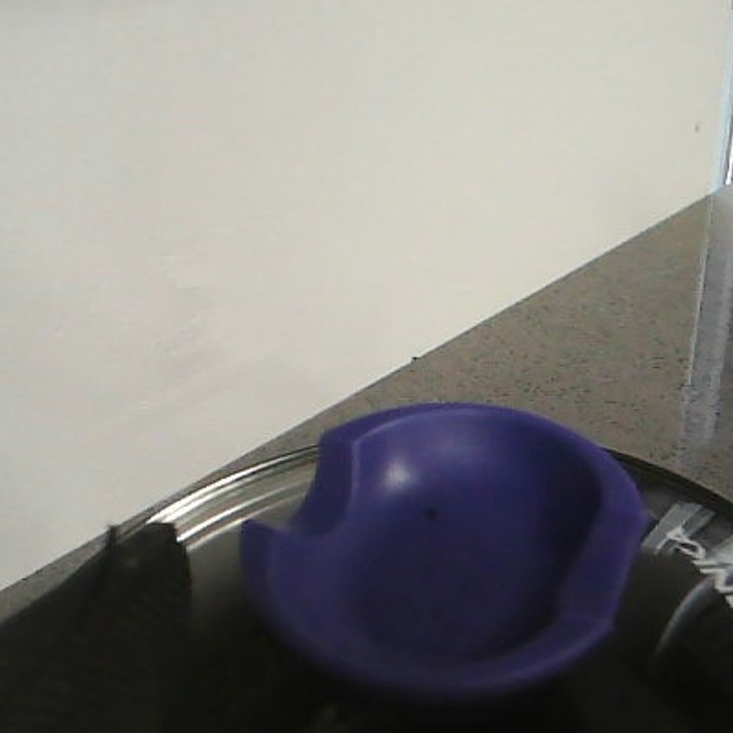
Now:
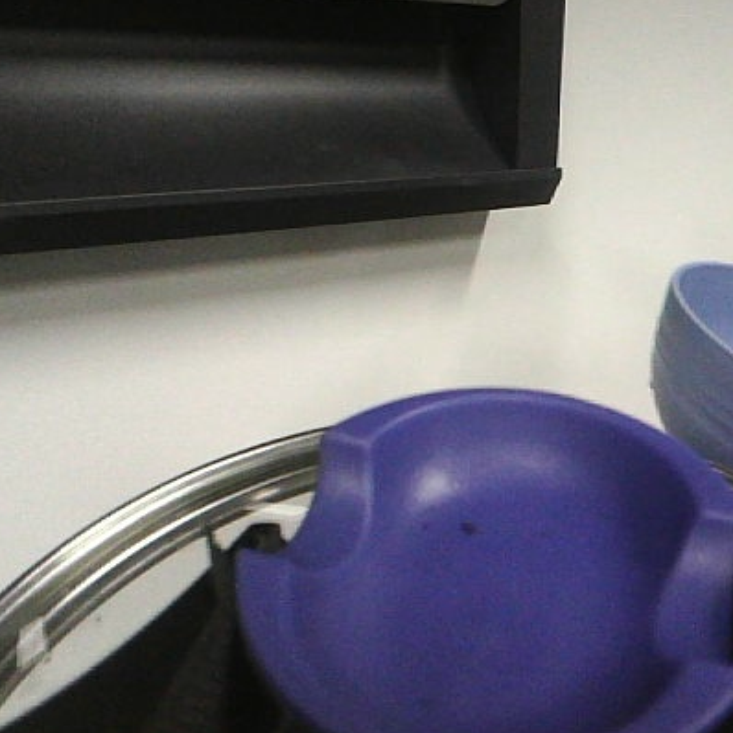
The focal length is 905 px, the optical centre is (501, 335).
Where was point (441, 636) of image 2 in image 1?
moved
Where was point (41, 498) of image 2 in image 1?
out of view
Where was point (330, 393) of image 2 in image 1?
[95, 97]
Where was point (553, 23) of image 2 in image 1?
out of view
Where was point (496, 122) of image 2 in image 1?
out of view
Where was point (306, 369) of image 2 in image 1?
[44, 53]
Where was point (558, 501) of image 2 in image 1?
moved
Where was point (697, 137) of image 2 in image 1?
out of view
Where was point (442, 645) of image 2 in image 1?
moved
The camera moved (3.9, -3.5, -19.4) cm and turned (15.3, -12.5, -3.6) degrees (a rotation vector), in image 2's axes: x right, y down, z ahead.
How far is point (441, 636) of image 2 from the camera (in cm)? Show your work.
Same point in image 1: it moved, so can't triangulate
Depth by eye ≈ 9.9 cm
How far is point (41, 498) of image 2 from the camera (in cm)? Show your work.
Same point in image 1: out of view, so can't triangulate
Depth by eye ≈ 48.3 cm
